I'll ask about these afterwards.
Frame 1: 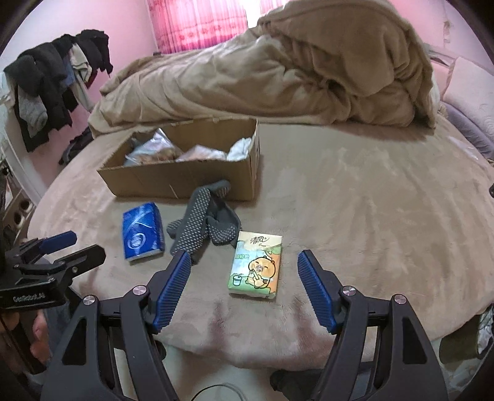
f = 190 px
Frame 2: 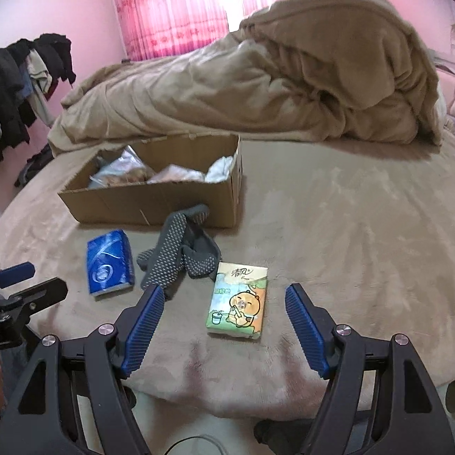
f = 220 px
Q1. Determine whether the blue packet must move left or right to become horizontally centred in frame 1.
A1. right

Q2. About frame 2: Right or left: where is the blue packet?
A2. left

